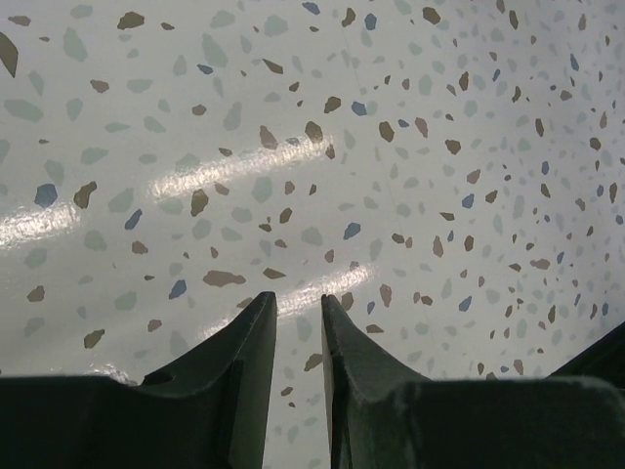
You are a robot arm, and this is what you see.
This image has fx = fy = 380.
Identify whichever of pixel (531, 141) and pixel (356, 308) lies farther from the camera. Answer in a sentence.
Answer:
Pixel (531, 141) lies farther out.
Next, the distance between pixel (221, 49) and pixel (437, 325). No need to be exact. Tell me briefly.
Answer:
About 0.31m, straight-line.
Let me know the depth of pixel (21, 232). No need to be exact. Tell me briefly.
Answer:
Looks like 0.24m.
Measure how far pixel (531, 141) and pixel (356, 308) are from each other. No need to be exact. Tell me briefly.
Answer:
~0.28m
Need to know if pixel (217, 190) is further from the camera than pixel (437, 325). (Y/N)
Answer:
N
